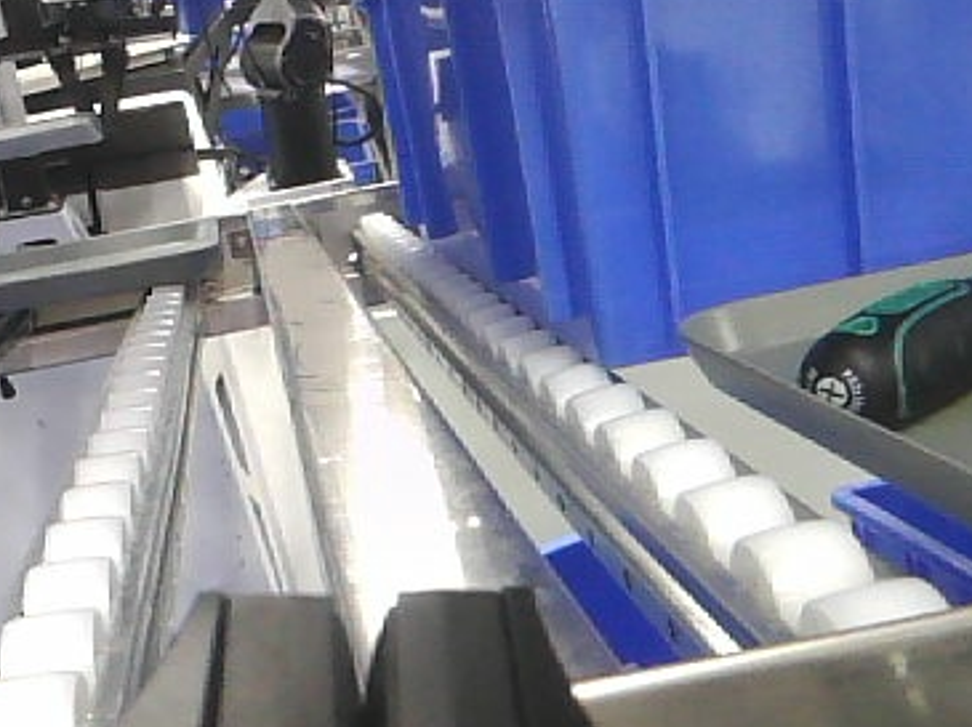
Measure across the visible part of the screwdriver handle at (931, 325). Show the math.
Physical size ≈ 3.1 cm
Opposite edges: (911, 285), (964, 392)
Size in the image = √((964 − 911)² + (392 − 285)²) = 119 px
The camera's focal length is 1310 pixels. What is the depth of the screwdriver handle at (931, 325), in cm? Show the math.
Distance = focal length × physical size / size in the image = 1310 × 3.1 / 119 = 34.1 cm
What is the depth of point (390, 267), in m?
0.838
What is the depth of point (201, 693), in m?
0.095
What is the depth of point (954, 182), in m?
0.451
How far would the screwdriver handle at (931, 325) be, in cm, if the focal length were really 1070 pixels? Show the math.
Distance = focal length × physical size / size in the image = 1070 × 3.1 / 119 = 27.9 cm
